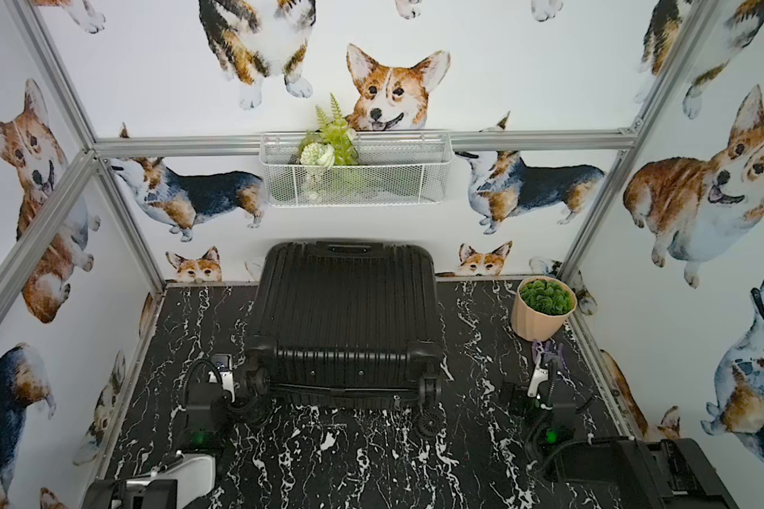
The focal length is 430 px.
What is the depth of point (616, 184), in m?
1.018
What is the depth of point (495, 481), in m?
0.874
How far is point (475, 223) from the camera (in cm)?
114.8
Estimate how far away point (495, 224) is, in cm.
115.3
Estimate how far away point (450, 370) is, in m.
1.047
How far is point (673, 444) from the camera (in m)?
0.504
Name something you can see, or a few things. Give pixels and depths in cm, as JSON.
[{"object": "green artificial succulent plant", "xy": [547, 296], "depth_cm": 104.7}, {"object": "peach plastic flower pot", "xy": [532, 325], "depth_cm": 103.9}, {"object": "artificial fern with white flower", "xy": [318, 156], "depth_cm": 84.4}]
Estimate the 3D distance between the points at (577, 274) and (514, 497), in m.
0.699
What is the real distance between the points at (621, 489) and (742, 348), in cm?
45.2
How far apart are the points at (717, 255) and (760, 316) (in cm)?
13.6
